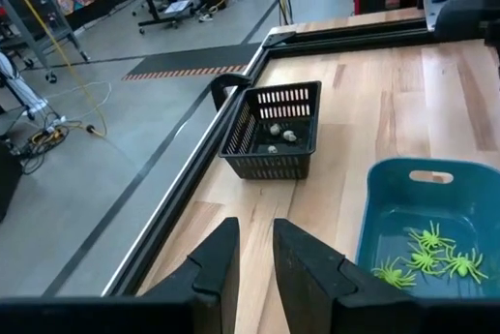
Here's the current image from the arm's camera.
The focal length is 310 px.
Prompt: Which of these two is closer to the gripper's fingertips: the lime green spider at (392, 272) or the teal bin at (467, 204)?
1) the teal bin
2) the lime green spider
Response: 2) the lime green spider

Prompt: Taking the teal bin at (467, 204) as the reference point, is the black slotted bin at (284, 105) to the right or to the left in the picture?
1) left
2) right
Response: 1) left

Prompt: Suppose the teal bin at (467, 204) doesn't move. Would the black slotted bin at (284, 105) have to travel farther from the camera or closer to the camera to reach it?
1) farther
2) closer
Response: 2) closer

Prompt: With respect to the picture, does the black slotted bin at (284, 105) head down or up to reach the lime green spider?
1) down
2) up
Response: 1) down

